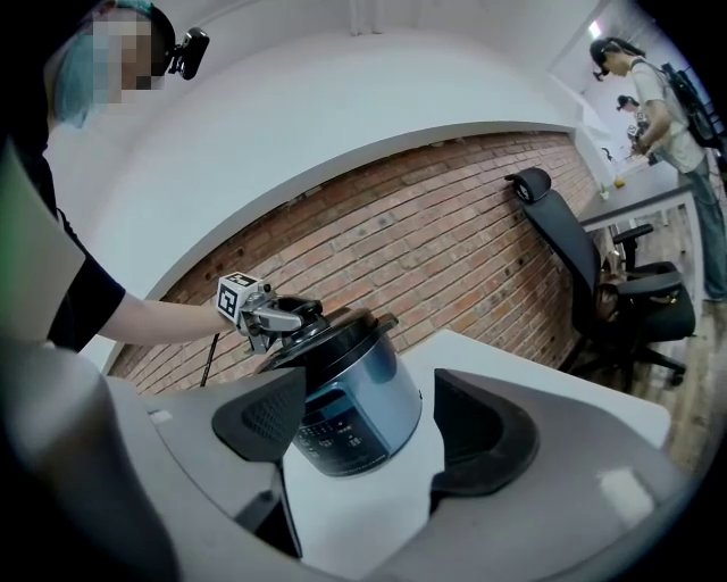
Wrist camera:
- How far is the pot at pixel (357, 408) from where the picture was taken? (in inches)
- about 7.0 inches
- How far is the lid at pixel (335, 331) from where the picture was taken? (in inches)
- about 8.7 inches
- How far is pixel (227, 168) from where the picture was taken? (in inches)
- about 17.5 inches
